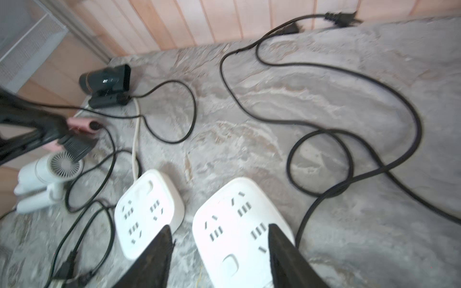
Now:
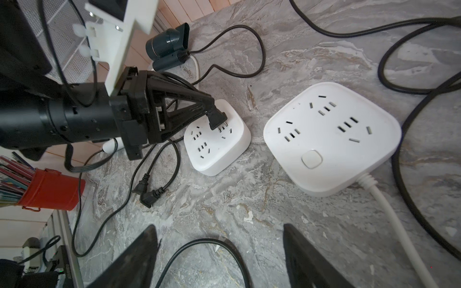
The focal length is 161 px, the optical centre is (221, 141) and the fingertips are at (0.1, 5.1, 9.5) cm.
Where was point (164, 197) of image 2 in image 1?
[93, 282]
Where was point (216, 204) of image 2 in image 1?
out of view
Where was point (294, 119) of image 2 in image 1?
[219, 215]
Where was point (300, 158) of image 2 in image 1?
[221, 262]
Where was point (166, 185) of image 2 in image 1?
[96, 266]
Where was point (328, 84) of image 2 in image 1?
[246, 181]
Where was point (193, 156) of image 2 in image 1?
[123, 240]
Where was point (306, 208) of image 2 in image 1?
out of view
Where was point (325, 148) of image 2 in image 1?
[241, 254]
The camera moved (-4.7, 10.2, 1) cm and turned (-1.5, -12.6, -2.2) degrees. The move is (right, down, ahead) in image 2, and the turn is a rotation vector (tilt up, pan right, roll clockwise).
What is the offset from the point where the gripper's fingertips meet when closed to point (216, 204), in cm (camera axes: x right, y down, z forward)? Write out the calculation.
Match in image 1: out of view, so can't triangulate
Depth by eye ≈ 23.0 cm
Right of the camera ≈ -0.6 cm
Down from the camera ≈ 8.3 cm
From the fingertips = (right, down, depth) − fingertips = (-0.6, 8.3, 23.0) − (0.1, 5.1, 9.5) = (-0.7, 3.2, 13.5) cm
Would closing now pinch that exact spot? no
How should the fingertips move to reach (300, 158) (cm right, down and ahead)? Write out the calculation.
Match in image 1: (221, 262)
Lens distortion: small, but non-square pixels can throw off triangulation
Depth by eye ≈ 16.4 cm
Right of the camera = (x − centre x) × depth ÷ focal length = (300 − 221) × 16.4 ÷ 161 = 8.0 cm
Down from the camera = (y − centre y) × depth ÷ focal length = (158 − 141) × 16.4 ÷ 161 = 1.7 cm
From the fingertips = (right, down, depth) − fingertips = (8.0, 1.7, 16.4) − (0.1, 5.1, 9.5) = (7.9, -3.4, 6.9) cm
Would closing now pinch that exact spot? no
